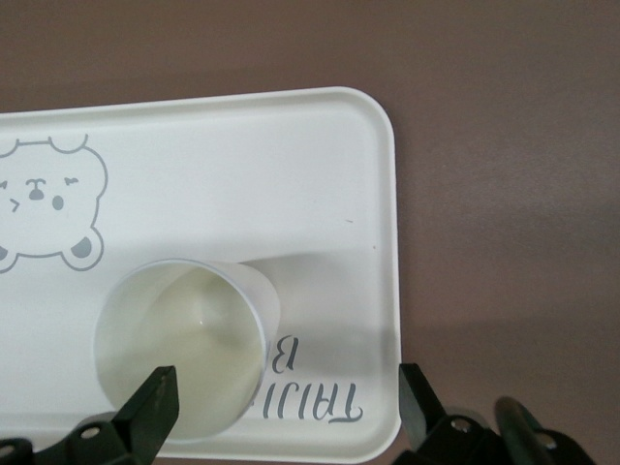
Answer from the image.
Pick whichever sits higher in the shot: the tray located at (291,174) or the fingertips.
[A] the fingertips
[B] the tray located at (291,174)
[B] the tray located at (291,174)
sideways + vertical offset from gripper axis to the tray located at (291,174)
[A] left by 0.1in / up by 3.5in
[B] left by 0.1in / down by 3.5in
[A] left by 0.1in / up by 3.5in
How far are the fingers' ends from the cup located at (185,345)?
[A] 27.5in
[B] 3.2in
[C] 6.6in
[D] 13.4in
[B] 3.2in
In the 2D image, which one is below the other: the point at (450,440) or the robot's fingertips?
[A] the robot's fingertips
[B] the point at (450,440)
[B] the point at (450,440)
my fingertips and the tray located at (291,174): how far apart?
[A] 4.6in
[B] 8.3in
[A] 4.6in
